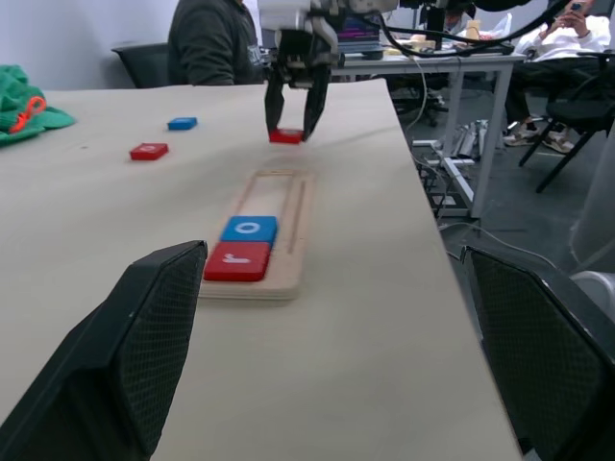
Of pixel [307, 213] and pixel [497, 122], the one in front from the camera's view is pixel [307, 213].
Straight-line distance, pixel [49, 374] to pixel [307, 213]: 20.3cm.
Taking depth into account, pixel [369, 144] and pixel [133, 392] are 36.6cm apart.
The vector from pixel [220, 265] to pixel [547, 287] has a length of 15.4cm.
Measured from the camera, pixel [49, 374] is 5.5cm away.
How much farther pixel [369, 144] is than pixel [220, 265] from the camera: 20.0cm.
